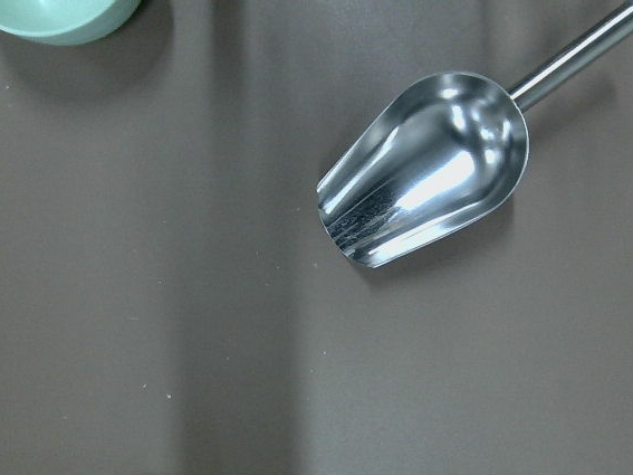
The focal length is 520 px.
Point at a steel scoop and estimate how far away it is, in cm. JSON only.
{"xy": [440, 159], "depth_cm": 33.8}
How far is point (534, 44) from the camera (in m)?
0.365
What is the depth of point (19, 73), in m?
0.383
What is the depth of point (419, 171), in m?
0.341
